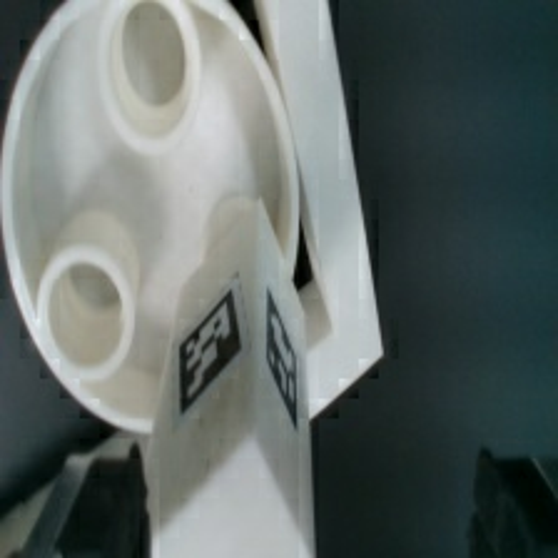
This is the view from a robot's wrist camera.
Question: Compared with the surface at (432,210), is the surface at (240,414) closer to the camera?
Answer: Yes.

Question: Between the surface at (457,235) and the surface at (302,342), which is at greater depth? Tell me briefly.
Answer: The more distant is the surface at (457,235).

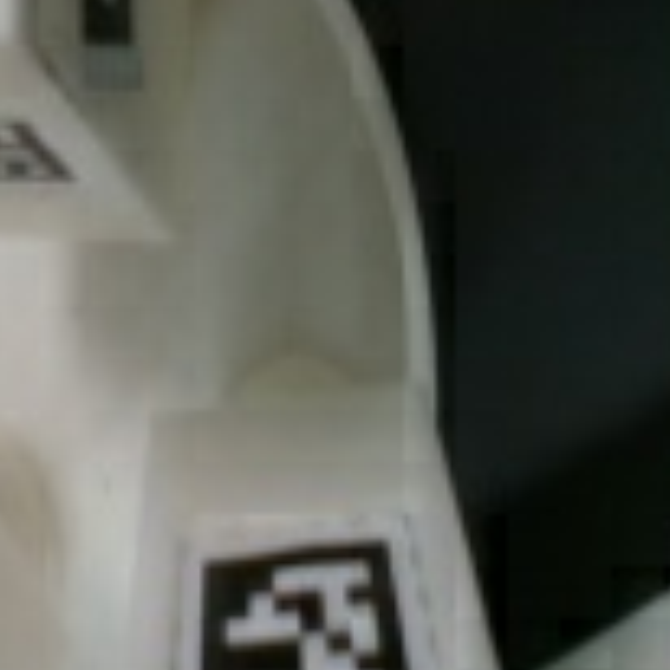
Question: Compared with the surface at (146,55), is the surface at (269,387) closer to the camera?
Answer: No.

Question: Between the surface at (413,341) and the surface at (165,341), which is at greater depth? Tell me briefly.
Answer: The more distant is the surface at (165,341).

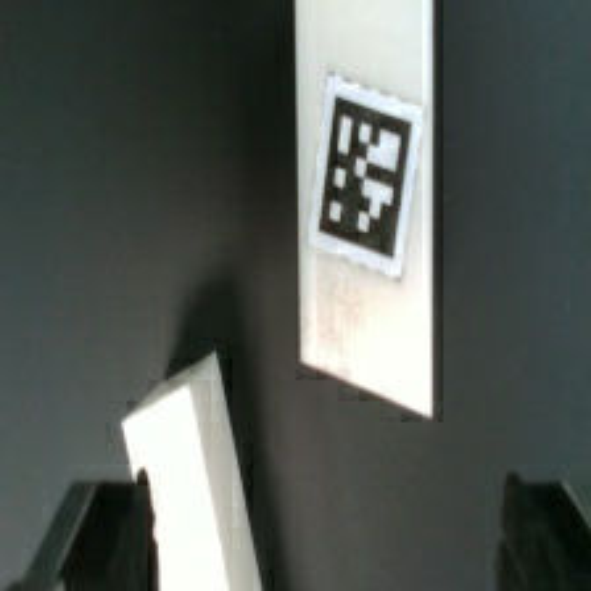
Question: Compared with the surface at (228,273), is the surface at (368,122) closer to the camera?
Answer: Yes.

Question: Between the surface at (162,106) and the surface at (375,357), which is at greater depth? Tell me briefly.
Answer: The more distant is the surface at (162,106).

